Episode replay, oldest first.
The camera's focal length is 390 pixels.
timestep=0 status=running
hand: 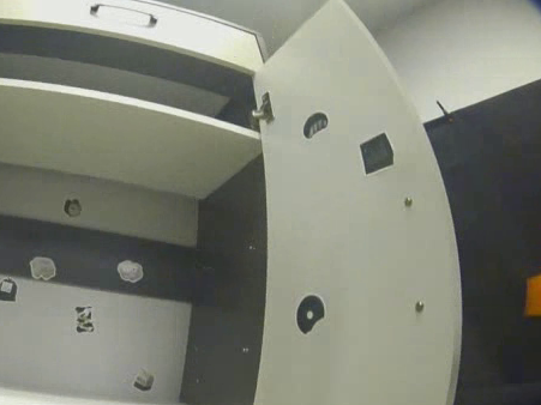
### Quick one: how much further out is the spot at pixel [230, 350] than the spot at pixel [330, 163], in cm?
9.5

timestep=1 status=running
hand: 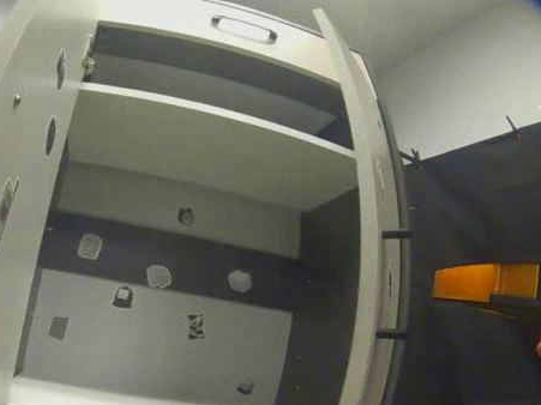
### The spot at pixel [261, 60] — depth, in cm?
59.9

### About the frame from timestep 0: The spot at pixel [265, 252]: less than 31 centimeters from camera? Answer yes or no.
No.

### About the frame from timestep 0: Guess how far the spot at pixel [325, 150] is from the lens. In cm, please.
43.6

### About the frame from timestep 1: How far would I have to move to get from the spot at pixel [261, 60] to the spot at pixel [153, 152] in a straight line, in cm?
25.5

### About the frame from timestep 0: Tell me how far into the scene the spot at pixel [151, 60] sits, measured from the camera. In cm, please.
58.1

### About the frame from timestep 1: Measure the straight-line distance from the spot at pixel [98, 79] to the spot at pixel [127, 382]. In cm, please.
63.2

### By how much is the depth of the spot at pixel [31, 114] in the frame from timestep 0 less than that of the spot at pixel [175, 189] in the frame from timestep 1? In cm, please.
25.4

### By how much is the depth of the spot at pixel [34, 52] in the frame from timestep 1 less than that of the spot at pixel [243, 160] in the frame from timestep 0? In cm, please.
41.0

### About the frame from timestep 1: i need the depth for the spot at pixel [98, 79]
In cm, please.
62.8

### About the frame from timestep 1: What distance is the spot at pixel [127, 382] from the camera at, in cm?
57.5

